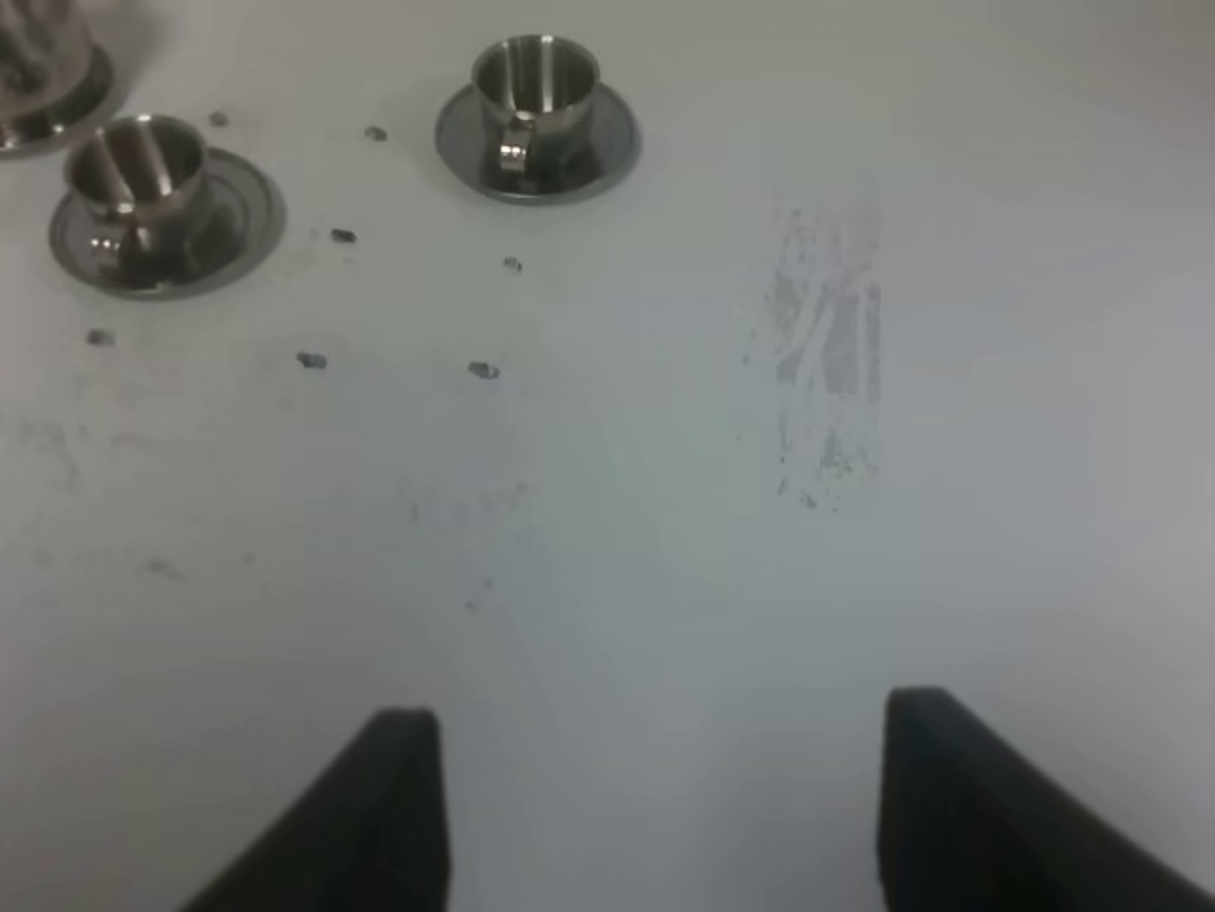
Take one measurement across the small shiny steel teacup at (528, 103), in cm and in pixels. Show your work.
Real span ≈ 5.8 cm
Endpoints: (482, 115), (597, 87)
Span in pixels = √((597 - 482)² + (115 - 87)²) = 118 px
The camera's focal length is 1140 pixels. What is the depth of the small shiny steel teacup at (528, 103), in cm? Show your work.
Distance = focal length × real span / span in pixels = 1140 × 5.8 / 118 = 56.0 cm
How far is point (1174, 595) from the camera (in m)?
0.428
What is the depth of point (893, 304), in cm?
51.9
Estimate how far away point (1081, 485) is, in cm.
45.8
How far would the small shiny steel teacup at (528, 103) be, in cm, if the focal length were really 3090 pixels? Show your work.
Distance = focal length × real span / span in pixels = 3090 × 5.8 / 118 = 151.9 cm
